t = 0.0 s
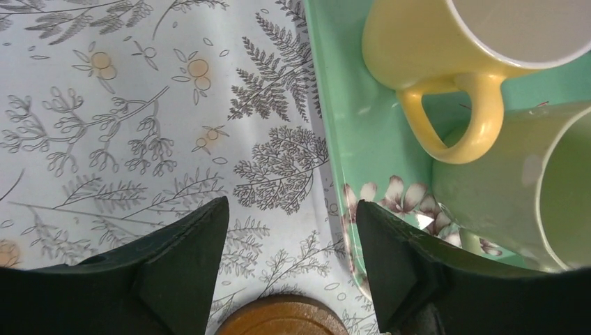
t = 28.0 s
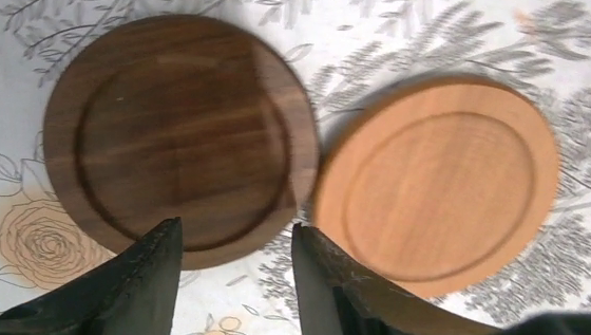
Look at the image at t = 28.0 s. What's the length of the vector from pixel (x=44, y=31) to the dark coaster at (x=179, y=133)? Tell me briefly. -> The distance is about 2.0 inches.
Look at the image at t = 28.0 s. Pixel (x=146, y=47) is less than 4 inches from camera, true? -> No
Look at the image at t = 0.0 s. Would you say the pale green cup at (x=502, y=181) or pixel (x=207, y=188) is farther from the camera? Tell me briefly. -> It's pixel (x=207, y=188).
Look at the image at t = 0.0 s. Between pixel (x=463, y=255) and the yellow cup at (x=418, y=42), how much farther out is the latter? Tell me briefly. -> About 1.9 inches.
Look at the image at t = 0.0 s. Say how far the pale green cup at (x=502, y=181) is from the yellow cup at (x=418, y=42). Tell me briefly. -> I get 3.2 inches.
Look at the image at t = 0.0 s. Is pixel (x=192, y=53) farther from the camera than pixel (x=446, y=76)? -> Yes
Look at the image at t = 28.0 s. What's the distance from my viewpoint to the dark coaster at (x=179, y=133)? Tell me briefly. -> Estimated at 5.6 inches.
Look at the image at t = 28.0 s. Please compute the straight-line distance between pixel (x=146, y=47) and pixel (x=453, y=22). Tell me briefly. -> They're about 3.7 inches apart.
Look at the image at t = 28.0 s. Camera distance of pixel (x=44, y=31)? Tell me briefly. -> Depth: 5.0 inches.
